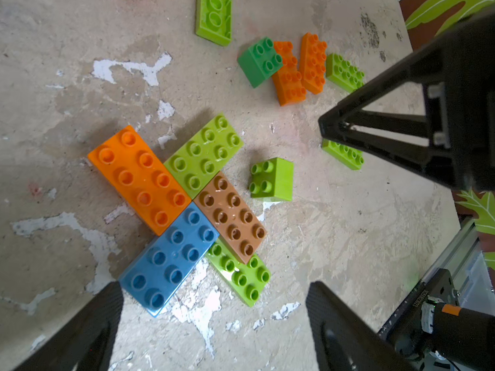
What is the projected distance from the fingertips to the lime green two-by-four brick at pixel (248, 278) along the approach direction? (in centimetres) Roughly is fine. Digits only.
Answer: 6
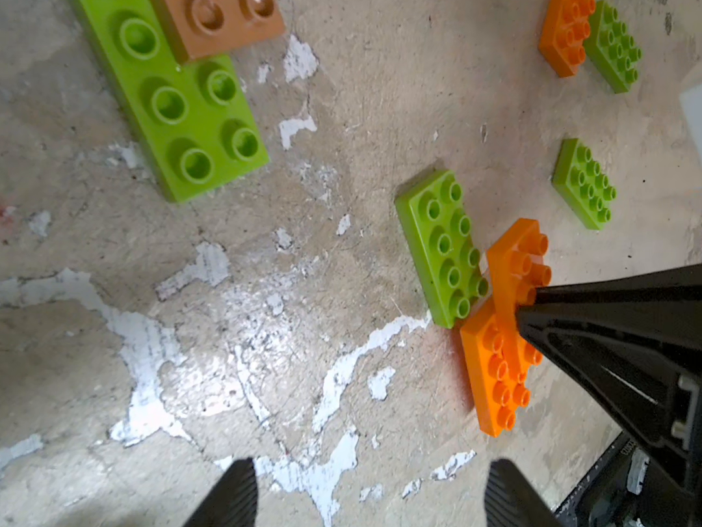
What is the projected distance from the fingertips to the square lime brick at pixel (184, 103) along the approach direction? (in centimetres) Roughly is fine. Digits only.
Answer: 6
